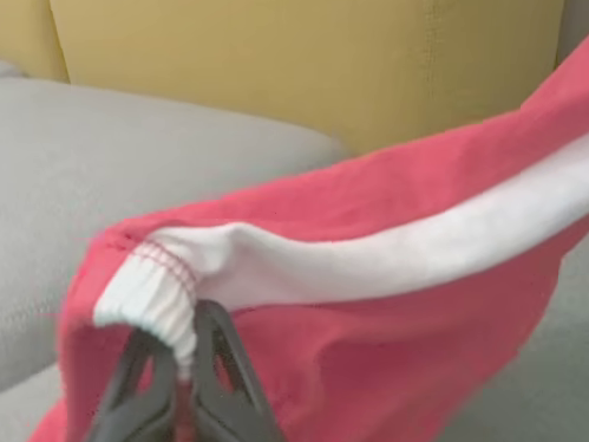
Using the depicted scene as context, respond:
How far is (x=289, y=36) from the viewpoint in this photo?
2.830 feet

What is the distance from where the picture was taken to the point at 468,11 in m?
0.741

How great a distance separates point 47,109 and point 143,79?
273mm

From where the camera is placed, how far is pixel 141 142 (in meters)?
0.768

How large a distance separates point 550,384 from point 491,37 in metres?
0.576

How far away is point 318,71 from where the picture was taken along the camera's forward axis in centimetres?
84.6

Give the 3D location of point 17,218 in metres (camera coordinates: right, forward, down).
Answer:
(-0.299, 0.590, -0.005)

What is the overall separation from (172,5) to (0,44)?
1004 millimetres

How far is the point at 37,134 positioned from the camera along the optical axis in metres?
0.844

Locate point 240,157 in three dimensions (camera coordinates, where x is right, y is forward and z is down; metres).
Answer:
(-0.067, 0.713, -0.076)

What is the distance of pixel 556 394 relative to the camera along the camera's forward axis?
298 millimetres

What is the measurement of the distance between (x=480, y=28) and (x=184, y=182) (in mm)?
404

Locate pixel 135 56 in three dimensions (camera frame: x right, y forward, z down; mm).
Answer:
(-332, 1200, -345)

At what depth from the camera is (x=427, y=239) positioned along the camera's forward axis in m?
0.142

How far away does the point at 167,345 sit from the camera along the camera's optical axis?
0.298 ft

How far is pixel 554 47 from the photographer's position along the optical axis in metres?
0.894
